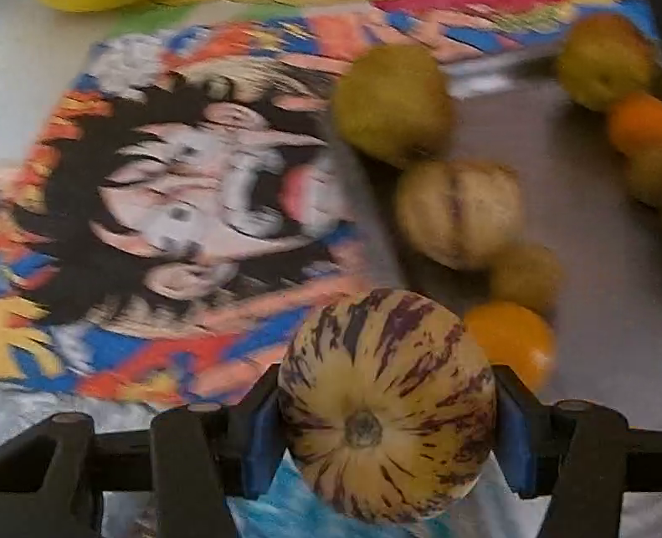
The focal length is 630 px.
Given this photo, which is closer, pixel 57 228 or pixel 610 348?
pixel 610 348

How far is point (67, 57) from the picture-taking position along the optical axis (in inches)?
15.64

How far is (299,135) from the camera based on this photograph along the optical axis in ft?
1.050

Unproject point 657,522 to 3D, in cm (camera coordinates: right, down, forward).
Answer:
(10.2, 8.4, 16.8)

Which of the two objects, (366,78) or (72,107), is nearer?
(366,78)

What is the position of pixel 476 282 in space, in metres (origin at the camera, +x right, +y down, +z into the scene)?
(0.057, 0.006, 0.242)

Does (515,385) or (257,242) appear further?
(257,242)

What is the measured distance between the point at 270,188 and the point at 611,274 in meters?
0.160

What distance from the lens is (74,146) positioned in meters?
0.329

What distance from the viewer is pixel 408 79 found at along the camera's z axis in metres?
0.262

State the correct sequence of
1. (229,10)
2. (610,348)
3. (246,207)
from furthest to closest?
(229,10) → (246,207) → (610,348)

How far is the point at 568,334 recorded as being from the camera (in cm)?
22.4

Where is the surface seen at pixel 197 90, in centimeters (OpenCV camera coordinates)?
(-8.1, -10.5, 35.5)

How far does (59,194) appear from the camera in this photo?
30.3 cm

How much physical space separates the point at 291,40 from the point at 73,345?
0.228 meters

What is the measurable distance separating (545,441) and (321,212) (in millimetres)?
195

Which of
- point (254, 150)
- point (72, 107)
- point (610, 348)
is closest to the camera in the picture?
point (610, 348)

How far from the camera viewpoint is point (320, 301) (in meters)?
0.249

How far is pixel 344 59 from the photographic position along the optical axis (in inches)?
13.95

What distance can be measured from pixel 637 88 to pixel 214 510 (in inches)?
11.24

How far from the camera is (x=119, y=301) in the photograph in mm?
255

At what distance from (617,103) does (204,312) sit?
21.9 cm

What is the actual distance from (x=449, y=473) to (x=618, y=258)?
167 mm
